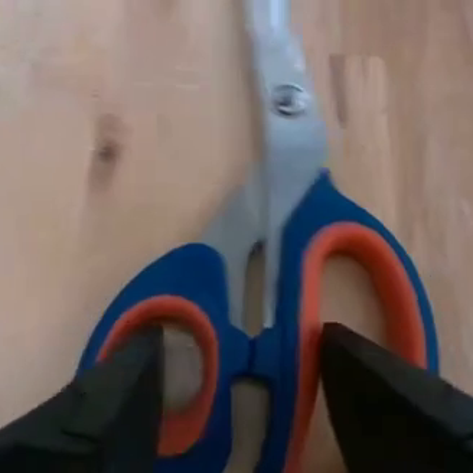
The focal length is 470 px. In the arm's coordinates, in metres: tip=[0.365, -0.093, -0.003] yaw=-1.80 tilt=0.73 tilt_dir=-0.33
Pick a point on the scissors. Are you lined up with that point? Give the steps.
Scissors: at (279, 247)
Where the gripper would land, going straight down: (245, 345)
Gap right in the image ≈ 0.009 m
Gap up in the image ≈ 0.024 m
Image right, in the arm's axes = (cos(yaw), sin(yaw)) = (cos(-1.80), sin(-1.80)) = (-0.227, -0.974)
Image up, in the arm's axes = (-sin(yaw), cos(yaw)) = (0.974, -0.227)
Move = gap right × image right + gap up × image up = 0.009 × (-0.227, -0.974) + 0.024 × (0.974, -0.227) = (0.021, -0.014) m
Target = tip + move = (0.365, -0.093) + (0.021, -0.014) = (0.386, -0.107) m
Distance to move = √(0.021² + (-0.014)²) = 0.025 m
Lined up (within 0.02 m)? 0.025 ≥ 0.02, so no
